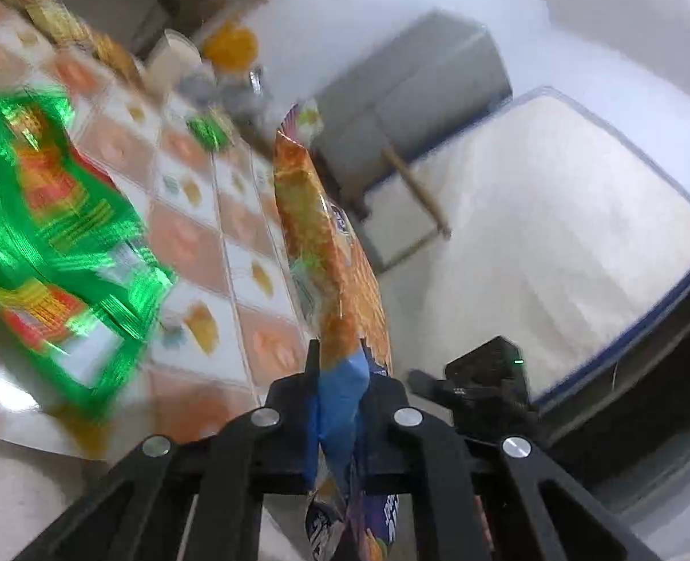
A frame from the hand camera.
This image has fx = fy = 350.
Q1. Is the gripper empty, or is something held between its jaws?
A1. Something is held between the gripper's jaws.

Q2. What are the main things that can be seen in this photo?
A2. There is a black gripper, shiny green packaging, an orange-brown and blue wrapper, a checkered tiled surface and a large cream panel with a blue edge.

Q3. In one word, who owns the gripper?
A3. Unknown

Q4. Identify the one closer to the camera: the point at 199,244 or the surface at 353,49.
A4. The point at 199,244.

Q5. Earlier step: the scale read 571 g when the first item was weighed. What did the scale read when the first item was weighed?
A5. The scale read 571 g.

